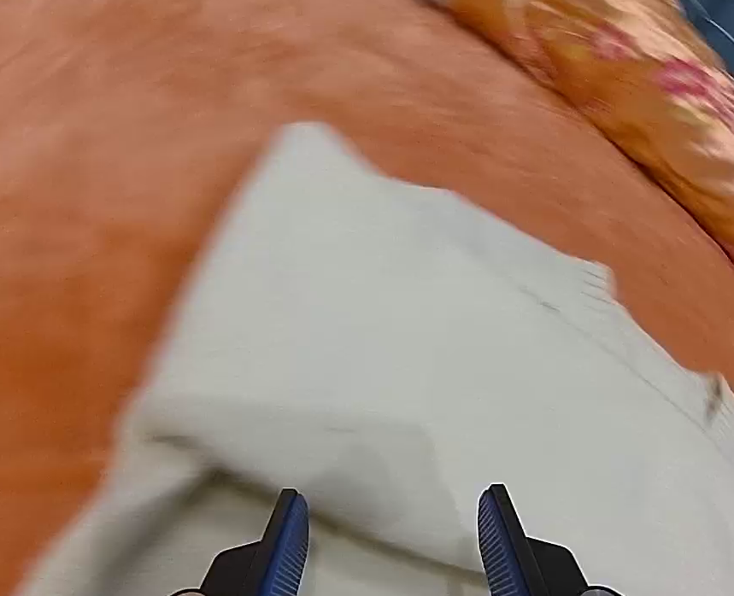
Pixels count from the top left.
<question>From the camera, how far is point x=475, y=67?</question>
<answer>The camera is 53.2cm from point x=475, y=67.</answer>
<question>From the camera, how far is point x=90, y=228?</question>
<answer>The camera is 17.8cm from point x=90, y=228.</answer>
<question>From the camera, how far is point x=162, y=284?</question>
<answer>The camera is 17.8cm from point x=162, y=284.</answer>
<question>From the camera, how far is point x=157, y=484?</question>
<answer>The camera is 13.0cm from point x=157, y=484.</answer>
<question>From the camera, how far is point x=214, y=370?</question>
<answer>The camera is 15.4cm from point x=214, y=370.</answer>
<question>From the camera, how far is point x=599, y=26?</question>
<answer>The camera is 56.1cm from point x=599, y=26.</answer>
